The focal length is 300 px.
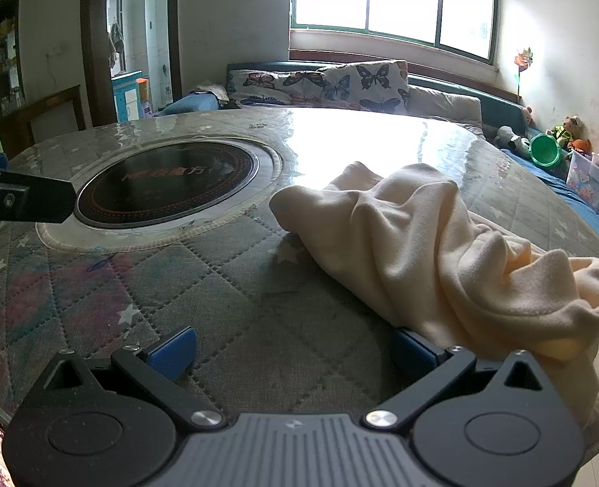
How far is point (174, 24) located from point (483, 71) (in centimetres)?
273.0

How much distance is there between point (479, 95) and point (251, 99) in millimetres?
1631

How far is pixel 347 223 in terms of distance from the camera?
0.20m

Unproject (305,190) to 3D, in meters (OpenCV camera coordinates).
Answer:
(0.004, -0.035, 0.198)

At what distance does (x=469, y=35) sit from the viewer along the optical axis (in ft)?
6.76

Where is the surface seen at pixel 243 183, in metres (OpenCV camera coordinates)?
(-0.059, -0.064, 0.310)

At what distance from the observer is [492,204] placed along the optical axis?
29.3 centimetres

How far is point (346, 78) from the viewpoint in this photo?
5.341 feet

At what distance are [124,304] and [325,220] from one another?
5.61 inches

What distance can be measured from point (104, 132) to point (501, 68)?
322.3 centimetres

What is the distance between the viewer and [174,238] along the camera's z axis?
0.22m

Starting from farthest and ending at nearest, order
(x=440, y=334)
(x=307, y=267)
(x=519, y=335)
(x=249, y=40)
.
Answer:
(x=249, y=40), (x=307, y=267), (x=440, y=334), (x=519, y=335)

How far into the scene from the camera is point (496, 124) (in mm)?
1764

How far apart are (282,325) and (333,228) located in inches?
2.79

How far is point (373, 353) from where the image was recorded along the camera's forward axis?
14.7 cm

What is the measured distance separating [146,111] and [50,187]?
400.5 centimetres

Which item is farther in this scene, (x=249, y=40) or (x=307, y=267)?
(x=249, y=40)

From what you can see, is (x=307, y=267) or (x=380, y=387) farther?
(x=307, y=267)

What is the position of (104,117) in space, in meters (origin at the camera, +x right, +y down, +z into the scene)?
(-1.639, -1.098, 1.978)

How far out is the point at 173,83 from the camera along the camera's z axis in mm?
1829

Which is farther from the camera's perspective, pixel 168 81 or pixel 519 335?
pixel 168 81

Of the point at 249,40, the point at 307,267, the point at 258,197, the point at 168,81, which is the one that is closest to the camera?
the point at 307,267

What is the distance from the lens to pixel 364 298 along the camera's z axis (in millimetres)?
172
